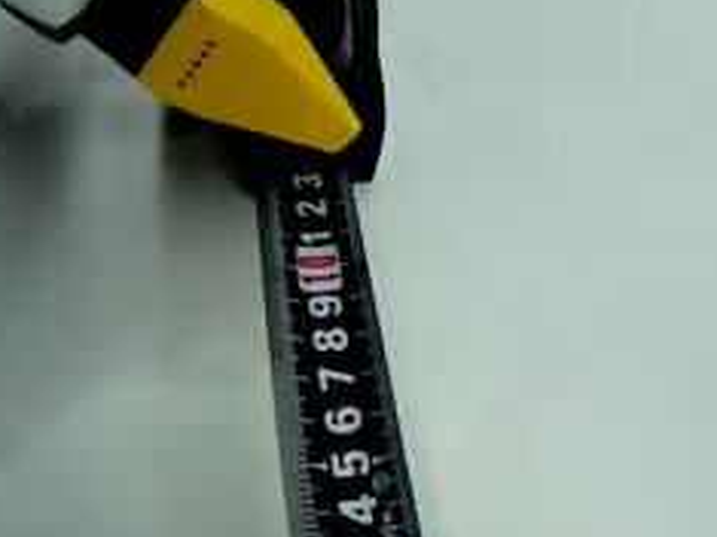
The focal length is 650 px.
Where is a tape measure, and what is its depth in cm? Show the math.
Location: (352, 501)
Edge pixels: (284, 453), (398, 431)
Size in pixels = sqrt((398 - 284)**2 + (453 - 431)**2) = 116 px
Actual size ~ 2.4 cm
Depth = focal length * actual size / size in pixels = 650 * 2.4 / 116 = 13.4 cm
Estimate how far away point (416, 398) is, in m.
0.152
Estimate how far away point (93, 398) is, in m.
0.153
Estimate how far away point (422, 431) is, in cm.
14.8
